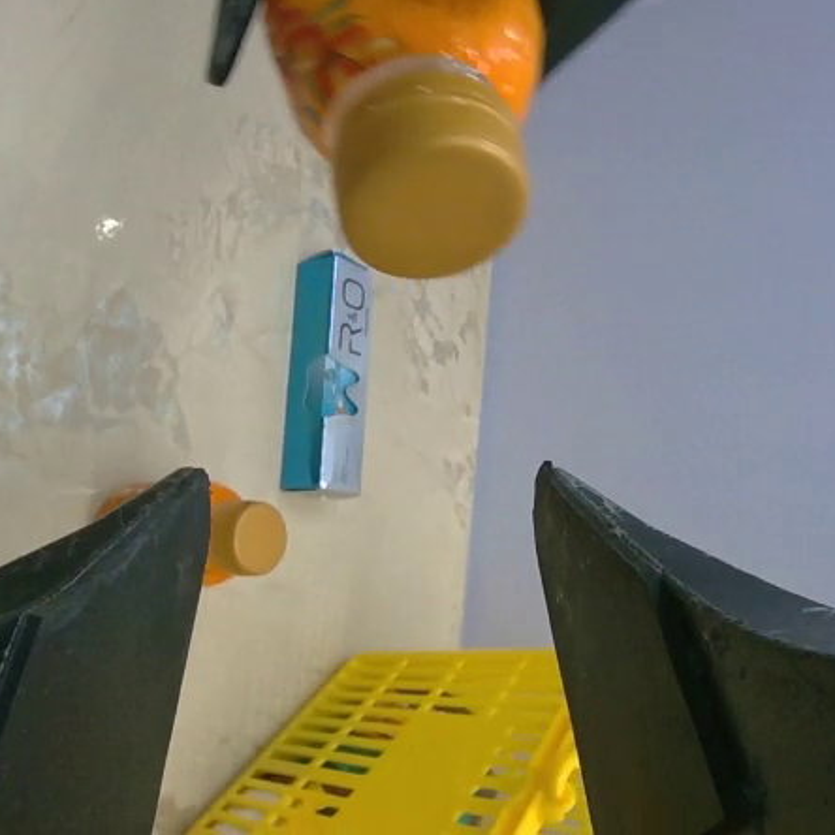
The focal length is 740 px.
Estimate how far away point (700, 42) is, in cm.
78.9
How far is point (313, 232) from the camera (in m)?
0.625
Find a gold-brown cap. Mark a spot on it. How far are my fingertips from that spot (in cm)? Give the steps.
Where the fingertips would meet: pixel (369, 484), depth ~ 14.9 cm
Gold-brown cap: pixel (429, 166), depth ~ 13.8 cm
Forward = object depth - fingertip depth = 13.8 - 14.9 = -1.1 cm
Right of the fingertips ~ 1.1 cm
Down from the fingertips ~ -6.0 cm
Straight-line distance = sqrt(forward**2 + right**2 + down**2) = sqrt((-1.1)**2 + 1.1**2 + (-6.0)**2) = 6.2 cm
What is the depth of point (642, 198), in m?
0.777
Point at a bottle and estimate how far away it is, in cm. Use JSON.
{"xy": [405, 34], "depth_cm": 14.9}
